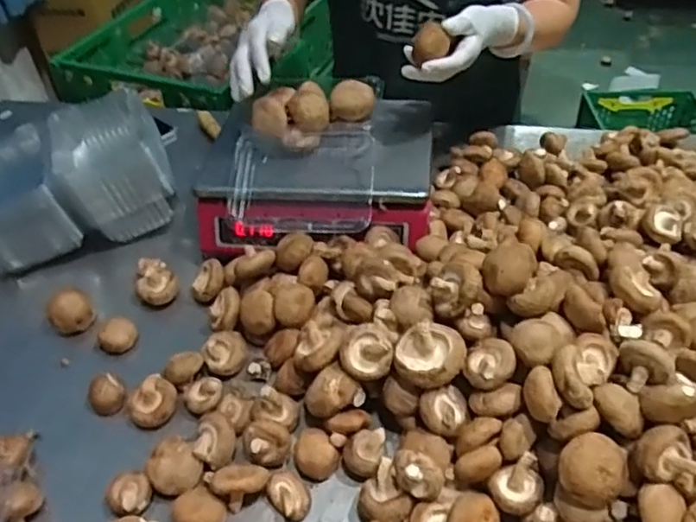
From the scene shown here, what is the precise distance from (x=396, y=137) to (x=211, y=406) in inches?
16.59

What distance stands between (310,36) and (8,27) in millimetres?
885

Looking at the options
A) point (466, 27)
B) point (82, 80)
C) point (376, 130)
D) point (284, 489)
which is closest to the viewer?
point (284, 489)

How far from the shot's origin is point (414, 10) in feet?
2.940

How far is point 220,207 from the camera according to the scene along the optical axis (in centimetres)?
77.9

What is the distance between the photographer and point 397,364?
583mm

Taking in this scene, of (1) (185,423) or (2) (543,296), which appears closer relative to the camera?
(2) (543,296)

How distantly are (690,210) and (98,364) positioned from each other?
0.716 metres

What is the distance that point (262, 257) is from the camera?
712 millimetres

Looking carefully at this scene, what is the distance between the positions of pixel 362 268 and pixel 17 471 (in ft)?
1.300

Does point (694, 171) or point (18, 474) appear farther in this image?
point (694, 171)

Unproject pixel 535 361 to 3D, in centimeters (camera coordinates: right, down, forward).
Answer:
(17.2, 9.2, 56.0)

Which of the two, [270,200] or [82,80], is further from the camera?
[82,80]

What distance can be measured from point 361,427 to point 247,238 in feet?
0.991

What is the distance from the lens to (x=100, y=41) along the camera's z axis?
1309 mm

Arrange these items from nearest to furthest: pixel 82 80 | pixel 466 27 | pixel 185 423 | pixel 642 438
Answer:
pixel 642 438 → pixel 185 423 → pixel 466 27 → pixel 82 80

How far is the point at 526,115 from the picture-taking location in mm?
2369

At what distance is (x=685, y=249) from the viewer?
72.4cm

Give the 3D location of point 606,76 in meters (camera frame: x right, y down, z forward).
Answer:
(1.075, -0.766, 2.537)

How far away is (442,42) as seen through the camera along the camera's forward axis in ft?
2.390

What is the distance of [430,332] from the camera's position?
57.2cm

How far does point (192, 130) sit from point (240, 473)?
0.673 m

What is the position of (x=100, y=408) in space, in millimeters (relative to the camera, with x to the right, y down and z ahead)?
(-264, 157, 652)
